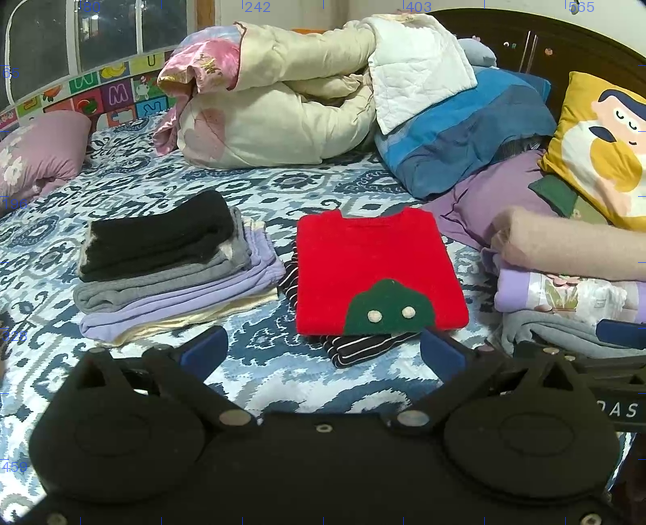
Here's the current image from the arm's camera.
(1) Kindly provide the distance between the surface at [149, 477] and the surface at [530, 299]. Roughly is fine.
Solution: About 14 inches apart.
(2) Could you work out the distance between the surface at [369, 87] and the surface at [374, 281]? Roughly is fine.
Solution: approx 23 inches
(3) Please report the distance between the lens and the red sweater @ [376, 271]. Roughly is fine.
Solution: It's about 14 inches away.
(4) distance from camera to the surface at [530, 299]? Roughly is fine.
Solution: About 11 inches from the camera.
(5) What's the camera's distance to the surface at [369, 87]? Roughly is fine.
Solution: About 27 inches.
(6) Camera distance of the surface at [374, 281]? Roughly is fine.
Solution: Somewhere near 13 inches.
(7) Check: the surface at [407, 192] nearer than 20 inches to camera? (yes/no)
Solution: No
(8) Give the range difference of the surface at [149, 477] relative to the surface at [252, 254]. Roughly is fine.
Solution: My estimate is -13 inches.
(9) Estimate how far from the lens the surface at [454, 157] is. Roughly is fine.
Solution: 23 inches or so.
